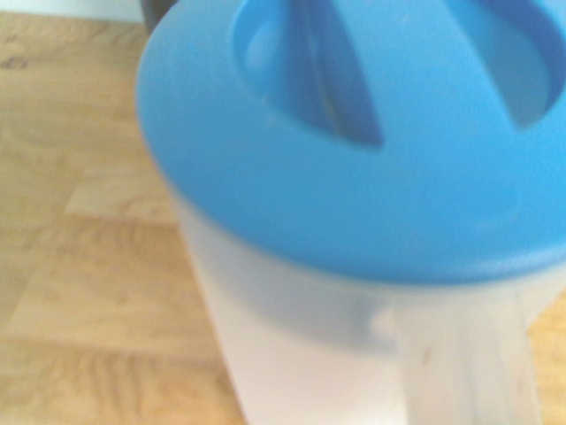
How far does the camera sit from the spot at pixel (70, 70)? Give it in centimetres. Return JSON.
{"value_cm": 47.4}
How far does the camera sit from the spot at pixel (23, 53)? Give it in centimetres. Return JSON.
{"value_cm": 48.7}
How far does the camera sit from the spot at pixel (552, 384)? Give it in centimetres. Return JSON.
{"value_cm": 31.9}
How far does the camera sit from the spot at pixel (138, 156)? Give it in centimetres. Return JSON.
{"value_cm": 41.8}
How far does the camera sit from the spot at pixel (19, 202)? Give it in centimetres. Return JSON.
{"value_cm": 39.1}
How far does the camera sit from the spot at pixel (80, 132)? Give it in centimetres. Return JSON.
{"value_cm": 43.2}
